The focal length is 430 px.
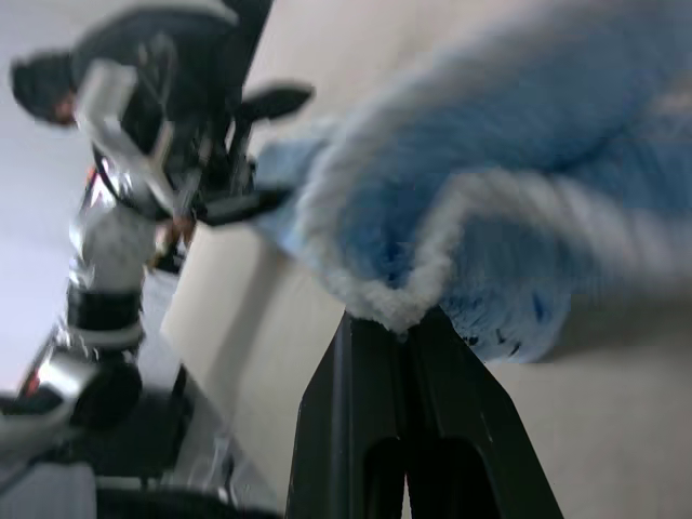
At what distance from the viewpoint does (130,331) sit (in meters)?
0.364

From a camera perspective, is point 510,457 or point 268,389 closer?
point 510,457

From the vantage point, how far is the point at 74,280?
1.116 ft

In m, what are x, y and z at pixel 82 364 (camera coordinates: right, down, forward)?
(-0.209, 0.085, 0.344)

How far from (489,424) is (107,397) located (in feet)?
1.224

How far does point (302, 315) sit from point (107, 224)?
0.546ft

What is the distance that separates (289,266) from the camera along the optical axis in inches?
13.78

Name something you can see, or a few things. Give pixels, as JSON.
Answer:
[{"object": "cloth", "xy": [509, 162]}]

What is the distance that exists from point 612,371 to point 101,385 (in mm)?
359

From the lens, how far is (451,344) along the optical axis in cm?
6.7

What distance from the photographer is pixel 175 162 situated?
0.936 ft

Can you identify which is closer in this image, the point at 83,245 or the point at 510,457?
the point at 510,457

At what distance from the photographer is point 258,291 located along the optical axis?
38.5 centimetres

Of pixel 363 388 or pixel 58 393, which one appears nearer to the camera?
pixel 363 388

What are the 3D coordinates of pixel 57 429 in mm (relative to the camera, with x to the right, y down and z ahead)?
(-222, 133, 333)

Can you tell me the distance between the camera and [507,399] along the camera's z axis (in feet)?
0.208

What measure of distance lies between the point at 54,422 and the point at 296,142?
0.957ft

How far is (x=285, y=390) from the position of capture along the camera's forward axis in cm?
30.0
